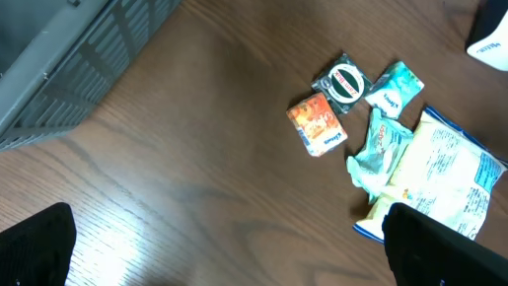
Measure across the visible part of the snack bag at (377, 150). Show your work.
Actual size ≈ 10.9 cm
Opposite edges: (356, 186), (395, 120)
Size in the image = √((395 - 356)² + (186 - 120)²) = 77 px
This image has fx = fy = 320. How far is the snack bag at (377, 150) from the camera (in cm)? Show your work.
Depth = focal length · actual size / size in the image = 320 · 10.9 / 77 = 45.3 cm
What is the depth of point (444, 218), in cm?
39.5
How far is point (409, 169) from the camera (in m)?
0.444
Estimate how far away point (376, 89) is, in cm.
46.2
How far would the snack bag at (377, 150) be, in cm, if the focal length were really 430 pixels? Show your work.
Depth = focal length · actual size / size in the image = 430 · 10.9 / 77 = 60.9 cm
